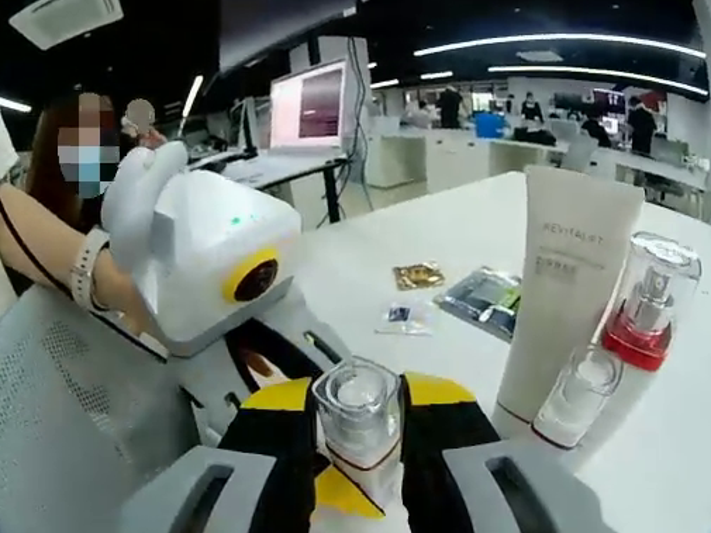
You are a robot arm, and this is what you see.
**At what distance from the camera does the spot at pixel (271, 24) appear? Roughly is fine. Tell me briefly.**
54 cm.

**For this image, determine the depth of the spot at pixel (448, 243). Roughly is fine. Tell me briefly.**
Approximately 49 cm.

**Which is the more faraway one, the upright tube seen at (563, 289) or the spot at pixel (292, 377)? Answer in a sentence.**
The spot at pixel (292, 377) lies farther out.

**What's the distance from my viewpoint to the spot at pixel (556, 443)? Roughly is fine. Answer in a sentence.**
The spot at pixel (556, 443) sits about 10 cm away.

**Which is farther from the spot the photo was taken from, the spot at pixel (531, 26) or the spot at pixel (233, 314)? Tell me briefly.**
the spot at pixel (531, 26)

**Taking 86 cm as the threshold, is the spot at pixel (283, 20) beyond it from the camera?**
Nope

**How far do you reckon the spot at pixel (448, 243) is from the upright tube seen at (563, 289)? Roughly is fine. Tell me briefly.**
Just about 38 cm.

